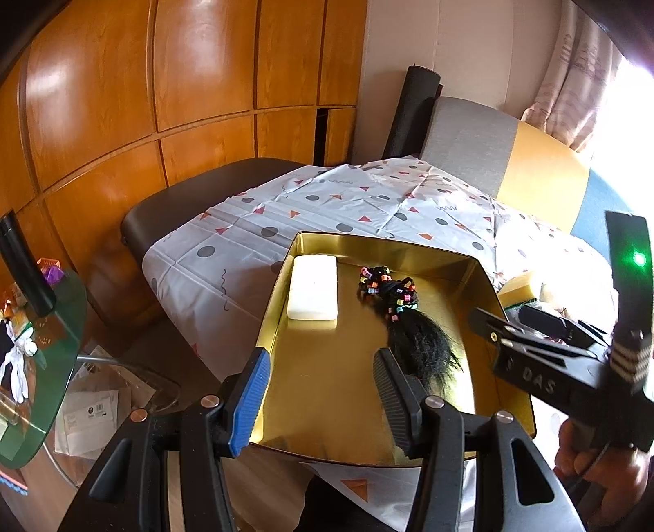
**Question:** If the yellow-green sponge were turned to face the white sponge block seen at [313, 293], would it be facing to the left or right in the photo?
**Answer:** left

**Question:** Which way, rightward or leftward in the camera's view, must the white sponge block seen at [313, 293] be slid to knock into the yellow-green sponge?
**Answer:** rightward

